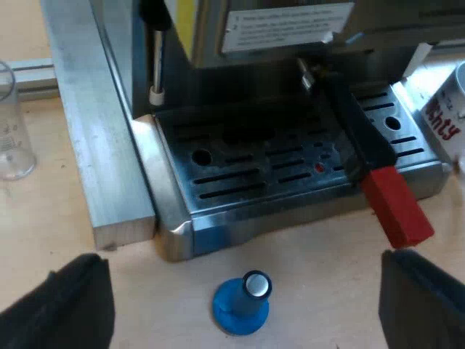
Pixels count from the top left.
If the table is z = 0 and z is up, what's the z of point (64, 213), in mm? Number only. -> 0
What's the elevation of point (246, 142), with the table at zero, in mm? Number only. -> 57
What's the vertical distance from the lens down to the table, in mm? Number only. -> 390
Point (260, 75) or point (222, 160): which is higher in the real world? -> point (260, 75)
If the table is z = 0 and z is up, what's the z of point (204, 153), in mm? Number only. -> 55
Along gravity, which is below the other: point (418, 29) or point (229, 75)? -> point (229, 75)
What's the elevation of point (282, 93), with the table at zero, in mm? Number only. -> 61
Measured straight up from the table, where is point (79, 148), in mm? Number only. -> 51
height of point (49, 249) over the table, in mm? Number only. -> 0
